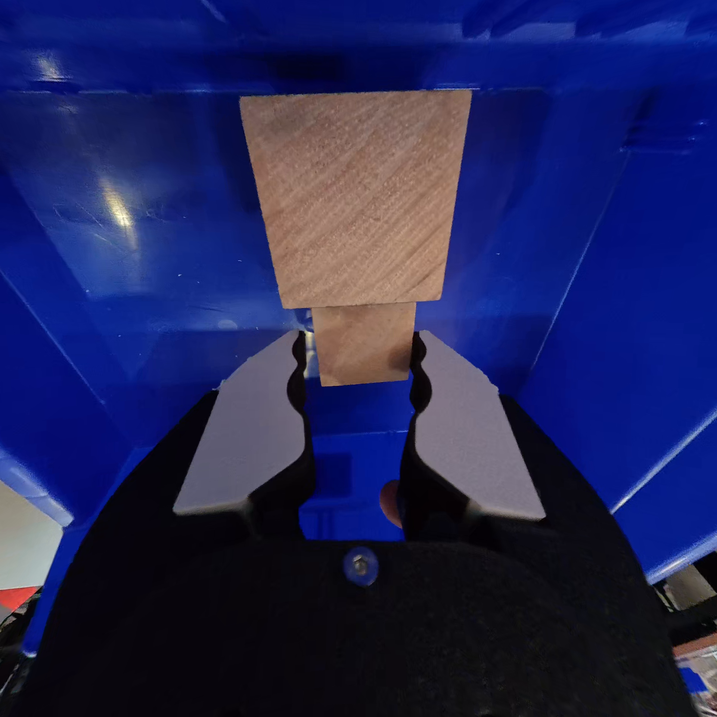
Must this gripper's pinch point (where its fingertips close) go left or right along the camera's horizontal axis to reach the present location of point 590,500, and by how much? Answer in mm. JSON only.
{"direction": "right", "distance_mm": 49}

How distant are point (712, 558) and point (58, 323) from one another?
297.8 cm

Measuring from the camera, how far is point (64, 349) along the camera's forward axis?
15.6 centimetres

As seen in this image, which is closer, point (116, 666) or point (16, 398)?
point (116, 666)

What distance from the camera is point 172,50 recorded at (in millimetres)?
67

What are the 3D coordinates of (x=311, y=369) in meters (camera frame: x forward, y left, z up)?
(0.176, 0.027, -0.007)

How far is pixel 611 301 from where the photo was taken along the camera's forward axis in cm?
13.3

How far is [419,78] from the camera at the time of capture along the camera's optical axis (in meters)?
0.084

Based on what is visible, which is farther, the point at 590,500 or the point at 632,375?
the point at 632,375

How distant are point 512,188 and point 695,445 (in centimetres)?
11.7

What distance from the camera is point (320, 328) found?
114mm

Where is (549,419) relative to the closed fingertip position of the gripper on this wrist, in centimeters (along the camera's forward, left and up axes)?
(3.5, -11.2, -4.7)

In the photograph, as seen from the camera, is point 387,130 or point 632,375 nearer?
point 387,130

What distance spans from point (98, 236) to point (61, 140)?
0.108ft

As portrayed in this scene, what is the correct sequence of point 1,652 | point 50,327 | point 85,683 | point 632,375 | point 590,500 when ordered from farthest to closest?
point 1,652 → point 50,327 → point 632,375 → point 590,500 → point 85,683

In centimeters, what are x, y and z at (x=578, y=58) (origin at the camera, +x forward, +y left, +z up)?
(7.4, -5.4, 7.4)

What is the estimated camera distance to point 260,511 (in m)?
0.064

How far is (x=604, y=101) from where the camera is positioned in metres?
0.107

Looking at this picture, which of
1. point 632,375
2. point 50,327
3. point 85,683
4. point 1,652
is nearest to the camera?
point 85,683

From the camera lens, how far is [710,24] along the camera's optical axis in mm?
58

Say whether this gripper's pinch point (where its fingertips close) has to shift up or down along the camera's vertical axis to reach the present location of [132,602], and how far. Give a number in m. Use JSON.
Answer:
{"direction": "down", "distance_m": 0.049}

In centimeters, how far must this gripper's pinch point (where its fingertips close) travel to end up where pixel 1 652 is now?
339.8

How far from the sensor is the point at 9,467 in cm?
13.6

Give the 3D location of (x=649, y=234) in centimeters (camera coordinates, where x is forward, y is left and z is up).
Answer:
(11.5, -11.1, 4.7)

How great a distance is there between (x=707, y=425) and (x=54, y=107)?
24.5cm

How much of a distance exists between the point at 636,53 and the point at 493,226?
0.207 ft
